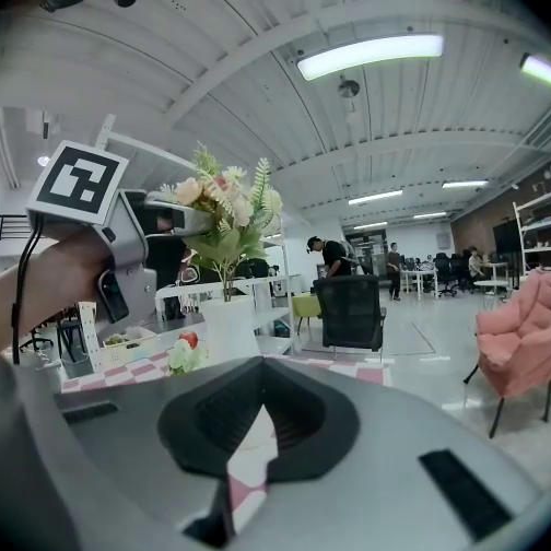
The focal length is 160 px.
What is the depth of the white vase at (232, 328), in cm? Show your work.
Actual size ≈ 6.2 cm
Opposite edges: (207, 332), (252, 326)
Apparent size = sqrt((252 - 207)^2 + (332 - 326)^2) = 45 px
Distance from the camera = focal length * actual size / apparent size = 160 * 6.2 / 45 = 22.0 cm
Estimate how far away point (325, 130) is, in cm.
172.0
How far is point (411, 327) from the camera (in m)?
2.066
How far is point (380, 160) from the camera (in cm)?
224.0
